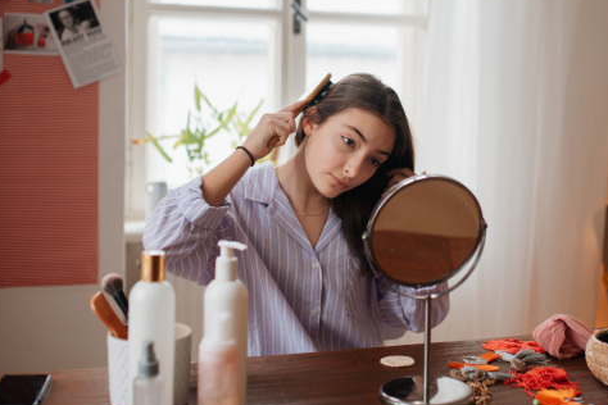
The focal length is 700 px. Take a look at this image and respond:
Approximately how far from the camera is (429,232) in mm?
1067

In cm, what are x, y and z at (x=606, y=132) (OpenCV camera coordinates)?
(109, -25, 247)

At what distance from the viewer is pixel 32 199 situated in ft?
7.02

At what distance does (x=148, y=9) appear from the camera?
256 cm

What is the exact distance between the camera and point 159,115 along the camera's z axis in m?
2.64

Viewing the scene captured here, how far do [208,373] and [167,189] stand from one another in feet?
5.43

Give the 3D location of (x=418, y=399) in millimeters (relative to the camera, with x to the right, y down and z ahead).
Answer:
(168, 288, 1007)

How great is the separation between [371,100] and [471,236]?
41 cm

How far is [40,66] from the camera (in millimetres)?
2107

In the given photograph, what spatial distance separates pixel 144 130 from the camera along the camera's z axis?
2.60 m

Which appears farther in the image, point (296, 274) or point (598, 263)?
point (598, 263)

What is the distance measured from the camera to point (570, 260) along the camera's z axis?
2.48m

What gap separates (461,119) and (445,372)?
1445mm

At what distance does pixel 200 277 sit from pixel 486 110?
1.36 meters

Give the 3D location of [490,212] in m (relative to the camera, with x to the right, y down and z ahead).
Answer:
(0.65, 0.03, 2.41)

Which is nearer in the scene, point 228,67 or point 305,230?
point 305,230

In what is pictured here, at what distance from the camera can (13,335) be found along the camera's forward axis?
217 centimetres

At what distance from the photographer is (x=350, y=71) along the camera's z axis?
2.80 meters

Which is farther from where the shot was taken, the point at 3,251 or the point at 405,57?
the point at 405,57

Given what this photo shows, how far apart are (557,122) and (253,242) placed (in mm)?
1426

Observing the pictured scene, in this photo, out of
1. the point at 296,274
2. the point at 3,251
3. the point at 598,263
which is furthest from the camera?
the point at 598,263

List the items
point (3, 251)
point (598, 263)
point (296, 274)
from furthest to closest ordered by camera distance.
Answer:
point (598, 263) → point (3, 251) → point (296, 274)

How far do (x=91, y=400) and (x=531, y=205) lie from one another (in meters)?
1.83
